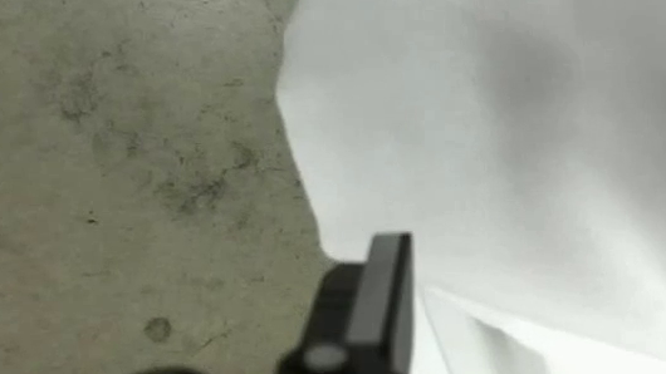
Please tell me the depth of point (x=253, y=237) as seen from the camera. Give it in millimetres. roughly 1148 mm
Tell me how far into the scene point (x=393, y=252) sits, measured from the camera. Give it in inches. roughly 5.8 in
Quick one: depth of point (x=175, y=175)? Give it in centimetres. roughly 112.2 cm
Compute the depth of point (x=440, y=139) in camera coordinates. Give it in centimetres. roughly 18.1 cm
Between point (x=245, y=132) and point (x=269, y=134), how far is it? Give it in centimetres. roughly 2.7 cm
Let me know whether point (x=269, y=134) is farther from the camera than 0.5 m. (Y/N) Y
